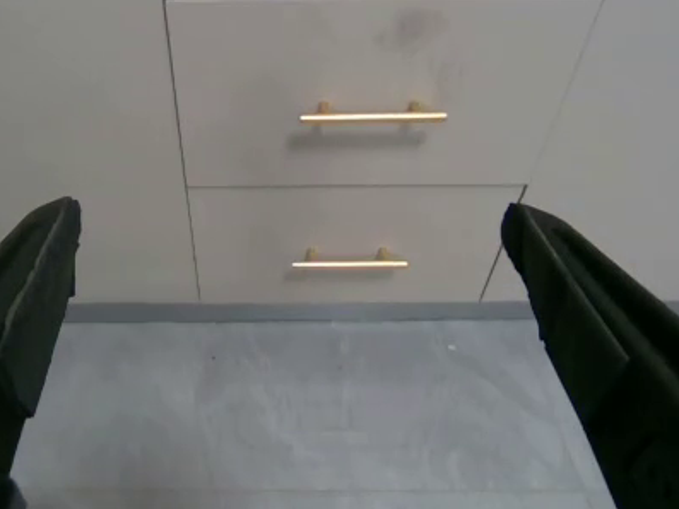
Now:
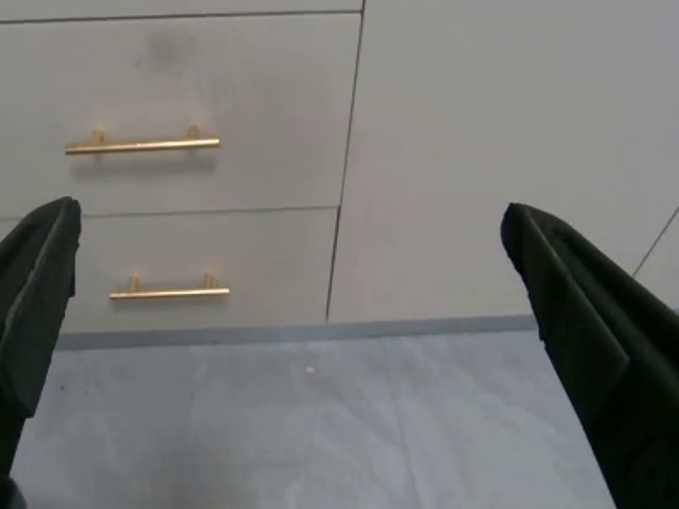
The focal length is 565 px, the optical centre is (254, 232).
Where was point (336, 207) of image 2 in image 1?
[522, 185]
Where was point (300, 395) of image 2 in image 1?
[446, 371]
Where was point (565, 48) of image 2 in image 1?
out of view
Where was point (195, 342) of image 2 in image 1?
[337, 318]
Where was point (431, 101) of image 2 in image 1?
[640, 87]
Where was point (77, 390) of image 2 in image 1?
[230, 359]
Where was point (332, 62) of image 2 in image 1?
[560, 45]
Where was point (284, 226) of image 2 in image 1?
[464, 204]
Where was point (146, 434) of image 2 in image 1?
[304, 402]
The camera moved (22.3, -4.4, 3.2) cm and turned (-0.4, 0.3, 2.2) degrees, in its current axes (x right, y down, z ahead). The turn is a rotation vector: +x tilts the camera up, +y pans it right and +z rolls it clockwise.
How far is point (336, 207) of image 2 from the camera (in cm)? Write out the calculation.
Same point in image 1: (522, 185)
Lens distortion: small
Without the rotation = (522, 185) rotated by (0.4, -0.3, -2.2) degrees = (516, 171)
Shift in x = 516 − 336 = 180 px
Pixels from centre = 516 − 254 = 262 px
Depth = (focal length × move right − pixels from centre × move ahead) / shift = (565 × 22.3 − 262 × 3.2) / 180 = (12599.5 − 838.4) / 180 = 11761.1 / 180 = 65.3 cm
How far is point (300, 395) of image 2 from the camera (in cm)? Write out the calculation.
Same point in image 1: (446, 371)
Lens distortion: small
Without the rotation = (446, 371) rotated by (0.4, -0.3, -2.2) degrees = (447, 359)
Shift in x = 447 − 300 = 147 px
Pixels from centre = 447 − 254 = 193 px
Depth = (focal length × move right − pixels from centre × move ahead) / shift = (565 × 22.3 − 193 × 3.2) / 147 = (12599.5 − 617.6) / 147 = 11981.9 / 147 = 81.5 cm
